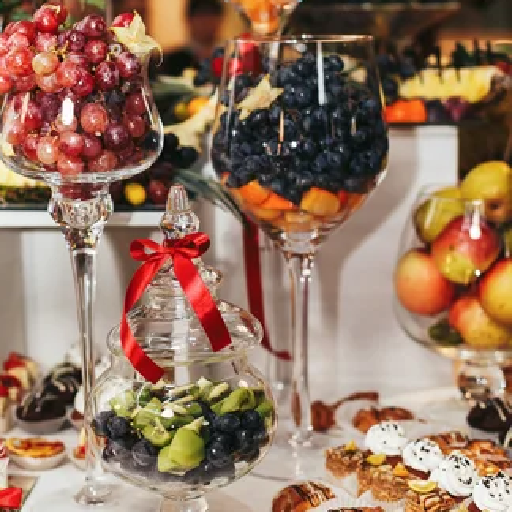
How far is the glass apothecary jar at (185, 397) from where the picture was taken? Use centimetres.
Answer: About 158.3 cm
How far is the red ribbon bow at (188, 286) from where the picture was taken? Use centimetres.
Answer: About 159.6 cm
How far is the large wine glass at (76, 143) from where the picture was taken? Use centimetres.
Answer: About 164.2 cm
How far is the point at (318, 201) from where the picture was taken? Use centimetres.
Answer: About 185.1 cm
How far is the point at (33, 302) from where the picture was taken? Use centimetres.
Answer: About 221.1 cm
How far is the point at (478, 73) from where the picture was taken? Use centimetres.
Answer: About 213.5 cm
